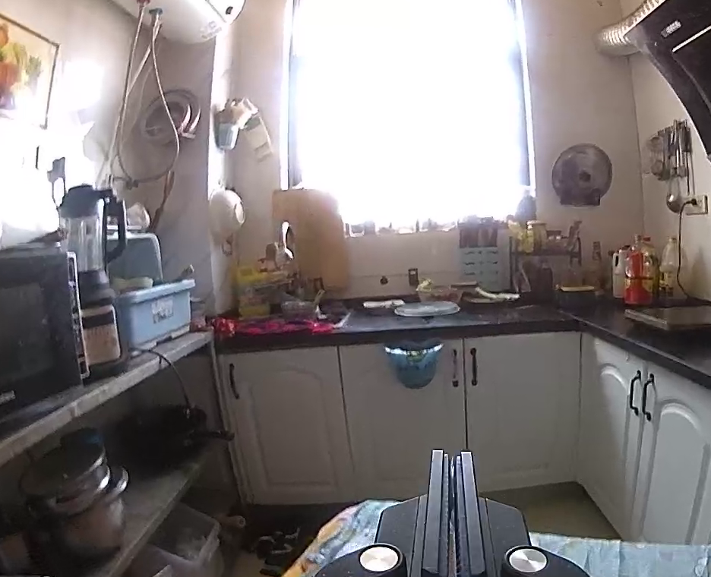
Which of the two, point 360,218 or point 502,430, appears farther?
point 360,218

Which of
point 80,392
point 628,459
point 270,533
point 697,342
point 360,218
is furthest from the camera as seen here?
point 360,218

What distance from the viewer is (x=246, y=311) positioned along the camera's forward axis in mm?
1949

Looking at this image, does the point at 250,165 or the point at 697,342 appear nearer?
the point at 697,342

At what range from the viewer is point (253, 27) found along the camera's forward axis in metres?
2.03

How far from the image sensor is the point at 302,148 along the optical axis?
6.893ft

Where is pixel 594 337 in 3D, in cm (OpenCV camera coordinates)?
(75.4, 14.4, 134.0)

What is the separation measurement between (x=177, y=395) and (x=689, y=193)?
2.12m

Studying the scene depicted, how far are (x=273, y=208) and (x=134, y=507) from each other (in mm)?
1364

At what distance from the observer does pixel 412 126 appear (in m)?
2.05

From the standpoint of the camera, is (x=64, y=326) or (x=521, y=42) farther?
(x=521, y=42)

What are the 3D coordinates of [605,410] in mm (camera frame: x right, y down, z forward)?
(761, 367, 1252)

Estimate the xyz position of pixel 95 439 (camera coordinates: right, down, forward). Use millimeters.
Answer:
(-644, 326, 957)

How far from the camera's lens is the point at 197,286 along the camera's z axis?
1.80 m

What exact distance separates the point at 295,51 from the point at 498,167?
1155mm

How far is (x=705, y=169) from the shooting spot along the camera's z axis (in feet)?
4.49

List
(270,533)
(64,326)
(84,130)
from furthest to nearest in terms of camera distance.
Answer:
(270,533) > (84,130) > (64,326)

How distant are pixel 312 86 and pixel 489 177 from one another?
94.6cm

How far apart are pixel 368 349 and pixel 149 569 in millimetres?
946

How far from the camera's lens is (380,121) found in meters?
2.07

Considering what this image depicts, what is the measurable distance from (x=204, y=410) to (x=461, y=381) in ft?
2.95

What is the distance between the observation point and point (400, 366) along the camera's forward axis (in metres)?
1.41

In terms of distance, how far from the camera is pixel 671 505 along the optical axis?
0.84 metres
